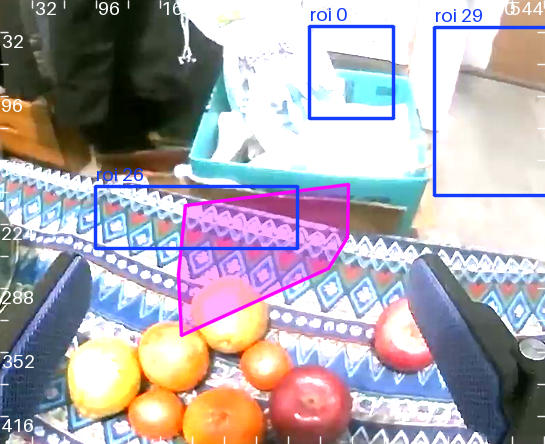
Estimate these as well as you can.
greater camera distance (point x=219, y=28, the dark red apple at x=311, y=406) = Point x=219, y=28
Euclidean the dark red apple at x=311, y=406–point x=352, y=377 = 8.4 centimeters
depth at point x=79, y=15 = 57.0 centimeters
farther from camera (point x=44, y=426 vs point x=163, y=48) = Point x=163, y=48
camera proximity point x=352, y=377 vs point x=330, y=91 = Point x=352, y=377
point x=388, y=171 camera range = 61.1 centimeters
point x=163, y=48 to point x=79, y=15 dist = 16.8 centimeters
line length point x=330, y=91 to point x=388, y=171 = 19.4 centimeters
